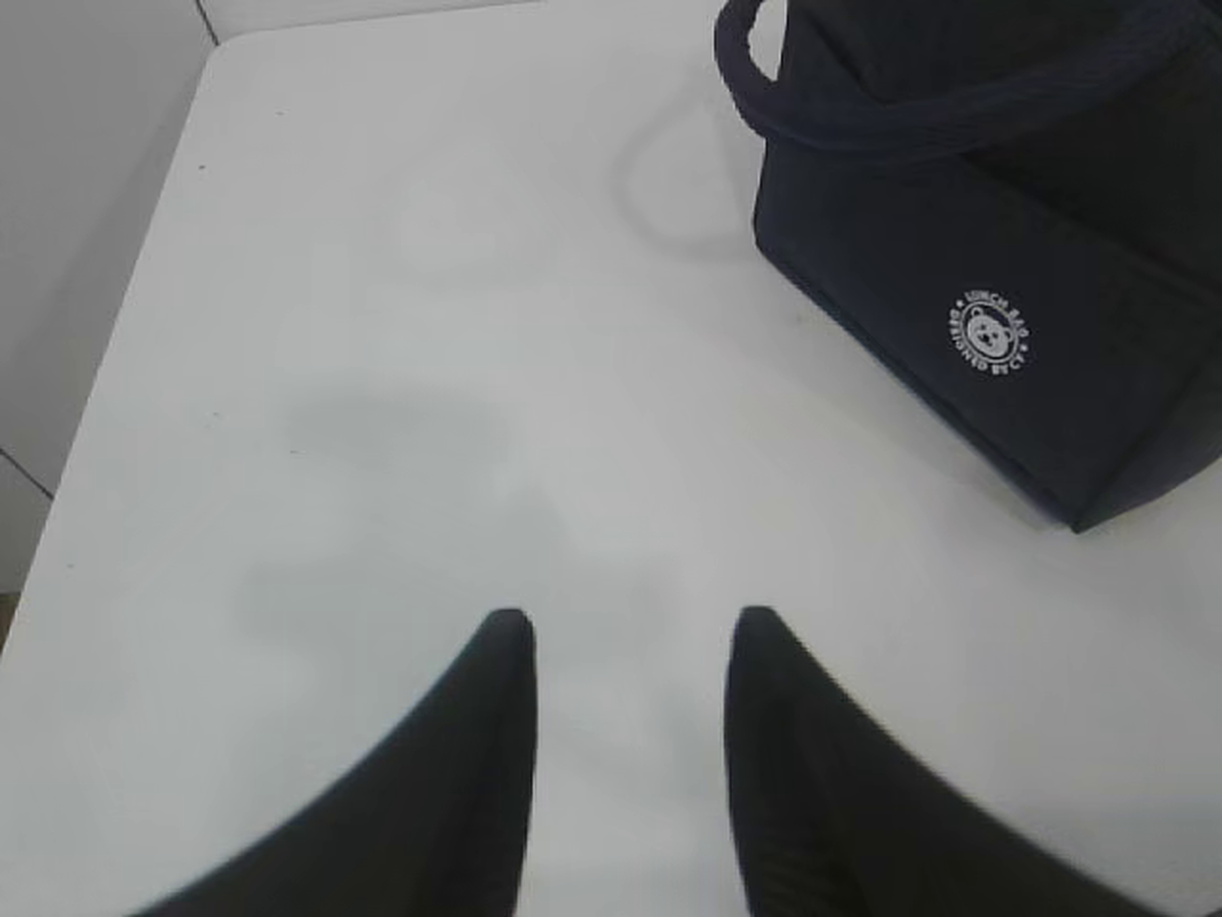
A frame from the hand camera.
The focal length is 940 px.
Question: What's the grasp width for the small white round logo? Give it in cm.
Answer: Best guess: 3.3 cm.

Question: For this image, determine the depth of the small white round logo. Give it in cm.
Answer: Close to 35.3 cm.

